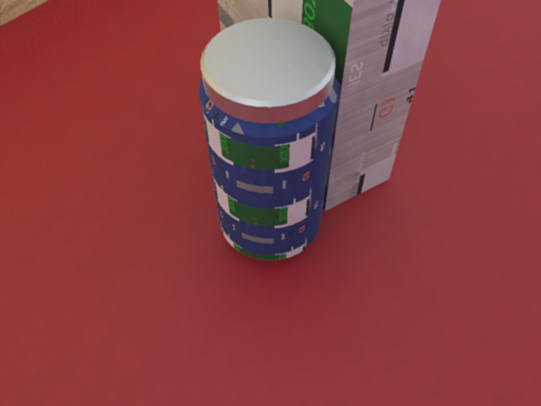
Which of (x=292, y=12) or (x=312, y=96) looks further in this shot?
(x=292, y=12)

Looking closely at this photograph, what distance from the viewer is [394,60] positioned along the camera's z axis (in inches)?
11.67

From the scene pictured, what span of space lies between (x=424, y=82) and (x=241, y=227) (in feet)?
0.82

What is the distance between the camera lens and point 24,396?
312mm

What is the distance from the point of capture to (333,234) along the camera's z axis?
37.8 centimetres

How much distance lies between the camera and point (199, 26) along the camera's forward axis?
0.53m

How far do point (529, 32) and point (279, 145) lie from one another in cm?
38.9

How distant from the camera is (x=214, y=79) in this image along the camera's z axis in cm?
25.2

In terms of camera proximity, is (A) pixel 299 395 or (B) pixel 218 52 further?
(A) pixel 299 395

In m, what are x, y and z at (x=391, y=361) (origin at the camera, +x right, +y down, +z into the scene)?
(0.077, 0.100, 0.323)

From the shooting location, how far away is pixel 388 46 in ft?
0.93

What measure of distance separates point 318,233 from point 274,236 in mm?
56

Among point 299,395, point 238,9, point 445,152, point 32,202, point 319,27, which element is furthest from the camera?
point 445,152

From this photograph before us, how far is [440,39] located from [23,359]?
1.510ft

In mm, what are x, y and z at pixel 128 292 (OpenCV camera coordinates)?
(-98, 62, 352)

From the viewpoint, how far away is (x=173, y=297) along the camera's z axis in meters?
0.35

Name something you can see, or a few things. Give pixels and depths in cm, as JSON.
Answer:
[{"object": "jar", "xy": [269, 133], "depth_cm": 25.6}]

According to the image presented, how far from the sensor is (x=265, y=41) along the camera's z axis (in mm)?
269
